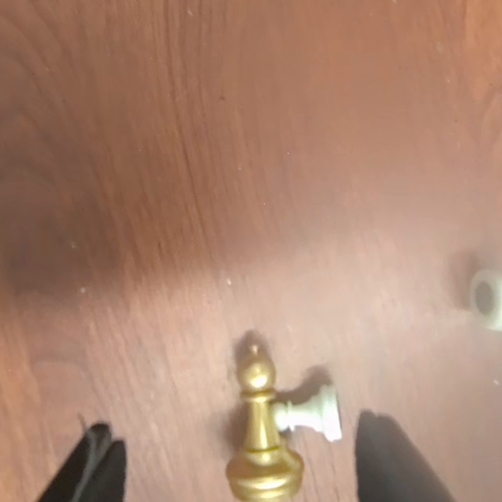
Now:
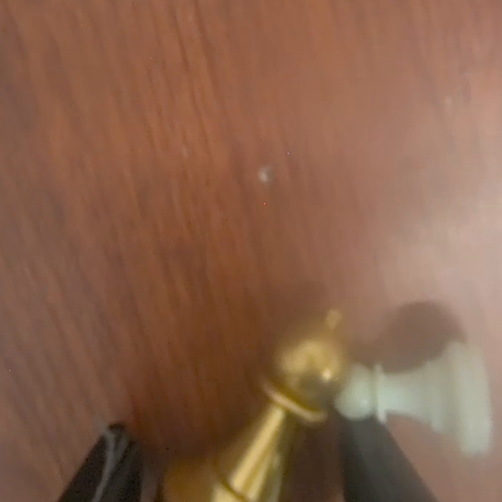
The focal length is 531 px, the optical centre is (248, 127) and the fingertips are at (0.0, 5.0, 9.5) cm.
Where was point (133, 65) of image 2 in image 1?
[166, 231]
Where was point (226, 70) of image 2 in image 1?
[210, 232]
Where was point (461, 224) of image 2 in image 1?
[322, 302]
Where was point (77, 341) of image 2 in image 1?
[133, 374]
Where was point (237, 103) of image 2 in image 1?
[216, 247]
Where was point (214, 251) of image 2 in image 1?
[205, 321]
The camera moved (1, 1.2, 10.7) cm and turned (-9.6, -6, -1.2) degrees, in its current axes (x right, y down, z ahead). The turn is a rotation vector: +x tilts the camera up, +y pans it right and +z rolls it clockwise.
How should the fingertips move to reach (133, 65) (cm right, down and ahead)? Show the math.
Same point in image 1: (166, 231)
Lens distortion: small
Without the rotation = (166, 231) rotated by (9.6, 6, 1.2) degrees = (222, 139)
Disparity in x = 222 - 133 = 89 px
Pixels from centre = 222 - 248 = -26 px
Depth = (focal length · move right - pixels from centre · move ahead) / disparity = (531 · 1 - (-26) · 10.7) / 89 = (531 - (-278.2)) / 89 = 809.2 / 89 = 9.1 cm
Right of the camera = (x - centre x) · depth / focal length = (133 - 248) · 9.1 / 531 = -2.0 cm
Down from the camera = (y - centre y) · depth / focal length = (65 - 127) · 9.1 / 531 = -1.1 cm
From the fingertips = (right, down, depth) - fingertips = (-2.0, -1.1, 9.1) - (0.0, 5.0, 9.5) = (-2.0, -6.1, -0.4) cm
Between the fingers? no
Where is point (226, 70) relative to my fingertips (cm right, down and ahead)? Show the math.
Same point in image 1: (210, 232)
Lens distortion: small, but non-square pixels can throw off triangulation
Depth by eye ≈ 9.2 cm
Right of the camera = (x - centre x) · depth / focal length = (226 - 248) · 9.2 / 531 = -0.4 cm
Down from the camera = (y - centre y) · depth / focal length = (70 - 127) · 9.2 / 531 = -1.0 cm
From the fingertips = (right, down, depth) - fingertips = (-0.4, -1.0, 9.2) - (0.0, 5.0, 9.5) = (-0.4, -6.0, -0.3) cm
Between the fingers? no
